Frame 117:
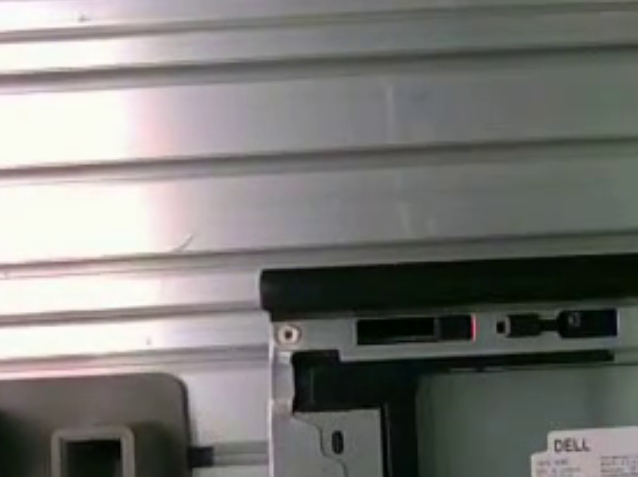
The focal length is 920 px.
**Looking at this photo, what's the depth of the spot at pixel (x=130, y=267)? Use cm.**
It's 38.5 cm away.

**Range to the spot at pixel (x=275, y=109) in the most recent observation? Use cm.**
39.1 cm.

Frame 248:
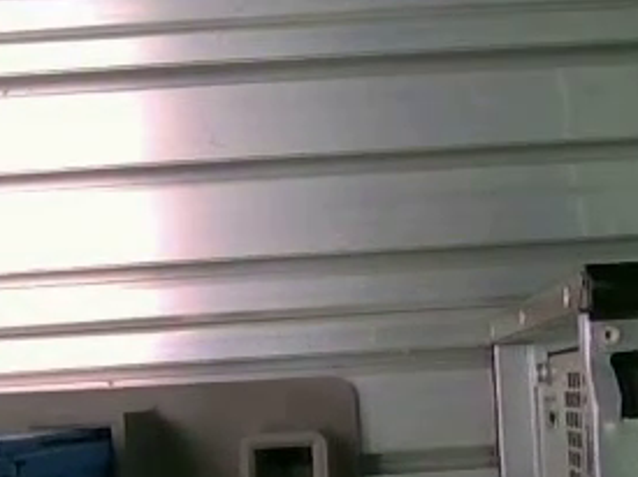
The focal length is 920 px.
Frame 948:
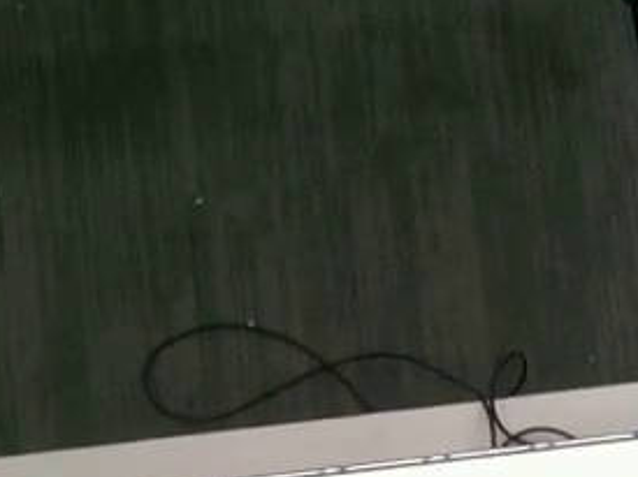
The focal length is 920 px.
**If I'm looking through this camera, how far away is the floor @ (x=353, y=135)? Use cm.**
About 111.5 cm from the camera.

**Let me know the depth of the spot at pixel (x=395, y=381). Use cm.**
106.5 cm from the camera.

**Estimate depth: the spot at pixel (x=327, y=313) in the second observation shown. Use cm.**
It's roughly 36.1 cm from the lens.

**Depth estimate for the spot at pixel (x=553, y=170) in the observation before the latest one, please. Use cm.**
It's 36.4 cm away.

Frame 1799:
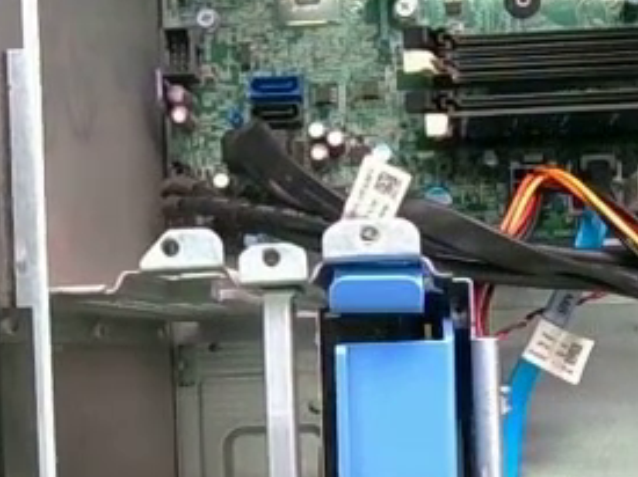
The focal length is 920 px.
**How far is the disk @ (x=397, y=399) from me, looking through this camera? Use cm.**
The camera is 16.1 cm from the disk @ (x=397, y=399).

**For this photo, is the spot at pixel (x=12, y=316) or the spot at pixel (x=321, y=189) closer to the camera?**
The closer one is the spot at pixel (x=12, y=316).

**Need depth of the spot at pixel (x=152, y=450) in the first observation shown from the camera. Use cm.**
It's about 35.0 cm away.

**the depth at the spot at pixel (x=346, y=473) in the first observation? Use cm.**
Roughly 20.1 cm from the viewpoint.

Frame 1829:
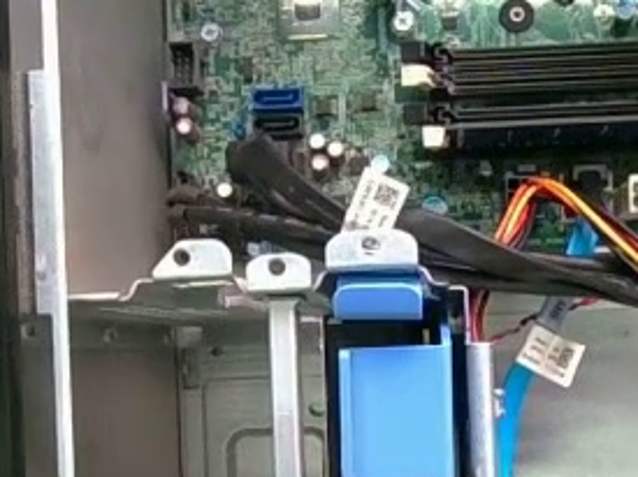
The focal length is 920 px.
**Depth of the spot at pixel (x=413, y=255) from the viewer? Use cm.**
Roughly 17.2 cm from the viewpoint.

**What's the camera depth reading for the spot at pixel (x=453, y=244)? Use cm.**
It's 24.5 cm away.

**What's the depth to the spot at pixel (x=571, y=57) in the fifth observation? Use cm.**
Roughly 30.8 cm.

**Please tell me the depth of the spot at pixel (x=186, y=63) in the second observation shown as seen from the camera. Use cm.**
It's 38.0 cm away.

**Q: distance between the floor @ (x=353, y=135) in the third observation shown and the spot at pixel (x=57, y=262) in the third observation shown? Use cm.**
Straight line: 38.4 cm.

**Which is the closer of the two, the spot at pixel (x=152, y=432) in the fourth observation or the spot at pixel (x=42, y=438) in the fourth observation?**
The spot at pixel (x=42, y=438) in the fourth observation, I think.

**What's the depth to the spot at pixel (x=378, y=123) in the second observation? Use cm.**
37.1 cm.

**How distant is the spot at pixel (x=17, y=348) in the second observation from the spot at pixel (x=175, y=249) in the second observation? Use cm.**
Around 7.3 cm, point to point.

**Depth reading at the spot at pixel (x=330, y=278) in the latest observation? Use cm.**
Approximately 17.7 cm.

